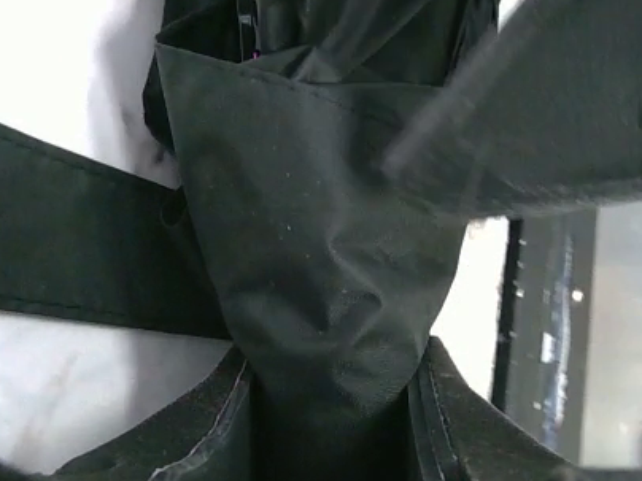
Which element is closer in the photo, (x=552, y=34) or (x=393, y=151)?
(x=552, y=34)

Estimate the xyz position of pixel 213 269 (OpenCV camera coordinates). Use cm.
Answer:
(-2.0, 0.5, 11.7)

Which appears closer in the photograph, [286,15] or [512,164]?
[512,164]

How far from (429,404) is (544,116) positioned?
48 millimetres

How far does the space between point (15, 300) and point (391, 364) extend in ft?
0.21

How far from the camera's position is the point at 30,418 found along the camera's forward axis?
0.366 ft

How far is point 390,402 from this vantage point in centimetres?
9.6

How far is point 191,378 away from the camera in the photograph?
0.14 meters

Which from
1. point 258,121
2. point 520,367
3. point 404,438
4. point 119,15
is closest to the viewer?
point 404,438

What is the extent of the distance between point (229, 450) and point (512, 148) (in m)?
0.06

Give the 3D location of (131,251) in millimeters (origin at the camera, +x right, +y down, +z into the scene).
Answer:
(-38, 2, 128)

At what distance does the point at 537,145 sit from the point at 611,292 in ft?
1.29

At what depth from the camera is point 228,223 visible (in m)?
0.11

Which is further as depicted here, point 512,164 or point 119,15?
point 119,15

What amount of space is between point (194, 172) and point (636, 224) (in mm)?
490

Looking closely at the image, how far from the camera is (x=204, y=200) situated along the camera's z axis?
114mm

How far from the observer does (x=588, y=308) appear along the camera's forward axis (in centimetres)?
38.9

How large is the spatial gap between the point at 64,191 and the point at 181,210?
0.081 ft

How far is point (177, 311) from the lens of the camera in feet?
0.45

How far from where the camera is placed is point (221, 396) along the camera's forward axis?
4.16 inches

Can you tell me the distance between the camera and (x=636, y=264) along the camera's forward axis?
0.51m

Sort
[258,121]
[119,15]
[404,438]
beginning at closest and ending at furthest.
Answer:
[404,438], [258,121], [119,15]

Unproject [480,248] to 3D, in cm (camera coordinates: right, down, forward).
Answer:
(6.9, 0.3, 26.5)
